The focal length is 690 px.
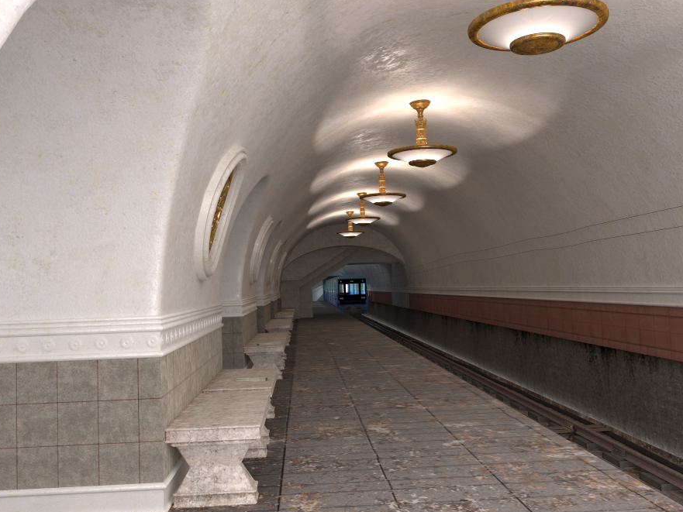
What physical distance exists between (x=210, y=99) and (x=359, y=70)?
3.57 metres

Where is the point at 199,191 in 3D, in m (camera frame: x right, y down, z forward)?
(-1.08, -0.49, 5.21)

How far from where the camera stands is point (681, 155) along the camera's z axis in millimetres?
7625

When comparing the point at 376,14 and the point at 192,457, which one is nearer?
the point at 192,457

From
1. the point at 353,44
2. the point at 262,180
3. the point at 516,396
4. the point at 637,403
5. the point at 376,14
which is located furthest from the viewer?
the point at 516,396

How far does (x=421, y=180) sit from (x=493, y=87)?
23.8 feet

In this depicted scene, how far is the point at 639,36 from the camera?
6.50 metres

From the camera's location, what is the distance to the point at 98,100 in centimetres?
395

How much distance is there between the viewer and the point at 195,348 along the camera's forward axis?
578 centimetres

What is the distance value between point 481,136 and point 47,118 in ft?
27.7

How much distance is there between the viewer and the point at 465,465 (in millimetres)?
5208

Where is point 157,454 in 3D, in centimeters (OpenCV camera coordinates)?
(-115, 124, 432)

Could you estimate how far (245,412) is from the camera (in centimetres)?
490

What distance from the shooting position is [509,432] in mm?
6263

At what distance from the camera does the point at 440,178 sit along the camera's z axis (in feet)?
50.2

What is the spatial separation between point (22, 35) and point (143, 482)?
107 inches

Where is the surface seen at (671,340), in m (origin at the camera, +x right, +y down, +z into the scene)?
(4.20, 1.07, 8.80)

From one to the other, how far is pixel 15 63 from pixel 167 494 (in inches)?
109

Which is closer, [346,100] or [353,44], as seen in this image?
[353,44]

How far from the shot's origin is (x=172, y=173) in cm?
426

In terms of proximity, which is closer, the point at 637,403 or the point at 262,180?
the point at 262,180

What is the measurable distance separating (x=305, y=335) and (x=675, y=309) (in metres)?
12.2

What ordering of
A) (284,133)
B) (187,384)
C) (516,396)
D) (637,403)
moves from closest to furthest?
1. (187,384)
2. (284,133)
3. (637,403)
4. (516,396)
